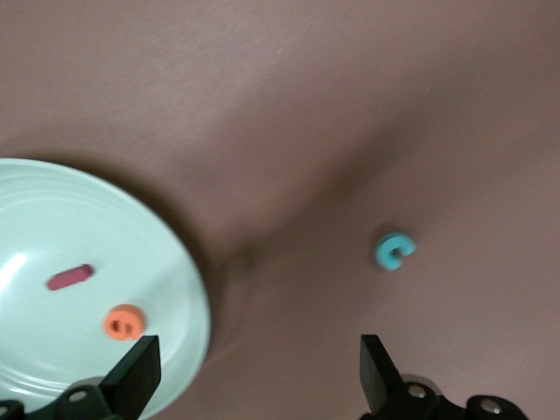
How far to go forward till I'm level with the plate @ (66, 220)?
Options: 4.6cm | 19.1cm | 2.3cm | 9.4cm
4.6cm
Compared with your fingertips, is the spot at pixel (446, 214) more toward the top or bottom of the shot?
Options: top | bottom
top
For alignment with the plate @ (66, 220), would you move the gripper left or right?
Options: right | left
left
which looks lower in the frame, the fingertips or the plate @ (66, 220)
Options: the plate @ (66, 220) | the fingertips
the fingertips
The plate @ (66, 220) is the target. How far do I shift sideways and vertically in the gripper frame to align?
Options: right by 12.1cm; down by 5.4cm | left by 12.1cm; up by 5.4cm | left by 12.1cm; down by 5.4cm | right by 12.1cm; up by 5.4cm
left by 12.1cm; up by 5.4cm
